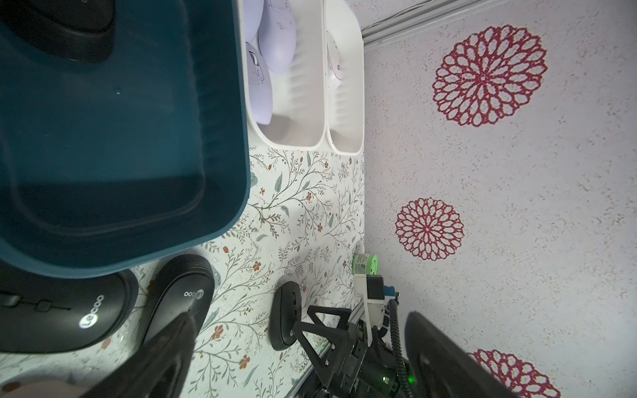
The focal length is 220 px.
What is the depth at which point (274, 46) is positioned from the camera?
30.2 cm

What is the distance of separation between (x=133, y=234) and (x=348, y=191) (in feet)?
1.52

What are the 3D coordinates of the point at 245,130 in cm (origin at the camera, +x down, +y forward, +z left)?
(-6.2, 21.7, 5.6)

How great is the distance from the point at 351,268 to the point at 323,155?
308mm

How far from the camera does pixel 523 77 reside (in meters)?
0.50

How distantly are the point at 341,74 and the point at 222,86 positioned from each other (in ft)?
1.06

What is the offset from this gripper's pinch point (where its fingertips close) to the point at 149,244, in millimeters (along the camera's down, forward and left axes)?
(-16, 78, 120)

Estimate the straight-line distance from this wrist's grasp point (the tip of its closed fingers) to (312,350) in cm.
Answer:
28.5

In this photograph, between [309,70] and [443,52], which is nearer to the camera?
[309,70]

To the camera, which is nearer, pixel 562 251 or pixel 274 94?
pixel 274 94

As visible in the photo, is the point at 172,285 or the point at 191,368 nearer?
the point at 191,368

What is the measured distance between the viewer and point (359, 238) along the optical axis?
2.109 ft

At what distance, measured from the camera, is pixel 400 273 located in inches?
27.93

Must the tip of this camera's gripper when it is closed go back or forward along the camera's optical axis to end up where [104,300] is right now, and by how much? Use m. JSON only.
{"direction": "forward", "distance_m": 0.069}

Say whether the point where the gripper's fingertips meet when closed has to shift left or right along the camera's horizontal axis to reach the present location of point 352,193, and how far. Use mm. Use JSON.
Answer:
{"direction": "right", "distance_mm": 130}

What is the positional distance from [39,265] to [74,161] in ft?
0.28

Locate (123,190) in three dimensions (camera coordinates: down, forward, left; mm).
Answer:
(-6, 191, 154)

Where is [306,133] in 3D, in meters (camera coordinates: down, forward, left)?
(-0.096, 0.355, -0.005)

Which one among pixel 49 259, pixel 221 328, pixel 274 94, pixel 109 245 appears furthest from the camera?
pixel 274 94

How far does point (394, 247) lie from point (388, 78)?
1.595 feet

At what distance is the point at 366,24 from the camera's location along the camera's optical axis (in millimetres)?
624

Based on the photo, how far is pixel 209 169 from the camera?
24.8cm

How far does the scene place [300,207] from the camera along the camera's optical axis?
0.41 metres

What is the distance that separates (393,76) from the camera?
653 mm

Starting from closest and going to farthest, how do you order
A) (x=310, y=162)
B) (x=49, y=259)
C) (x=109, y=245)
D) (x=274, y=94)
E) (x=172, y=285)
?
(x=49, y=259)
(x=109, y=245)
(x=172, y=285)
(x=274, y=94)
(x=310, y=162)

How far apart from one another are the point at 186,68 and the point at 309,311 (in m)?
0.40

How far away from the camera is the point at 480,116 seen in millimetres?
552
